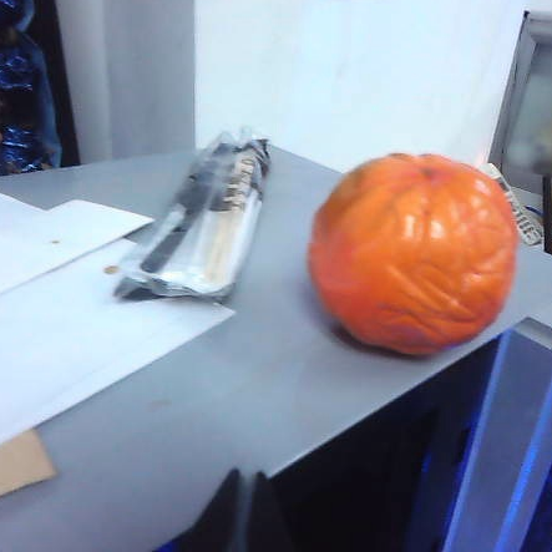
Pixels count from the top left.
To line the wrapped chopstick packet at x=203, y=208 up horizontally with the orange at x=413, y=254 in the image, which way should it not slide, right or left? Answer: left
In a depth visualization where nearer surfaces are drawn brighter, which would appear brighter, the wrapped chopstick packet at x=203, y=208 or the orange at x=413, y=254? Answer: the orange
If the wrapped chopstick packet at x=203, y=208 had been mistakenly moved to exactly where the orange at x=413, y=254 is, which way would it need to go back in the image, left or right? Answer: left
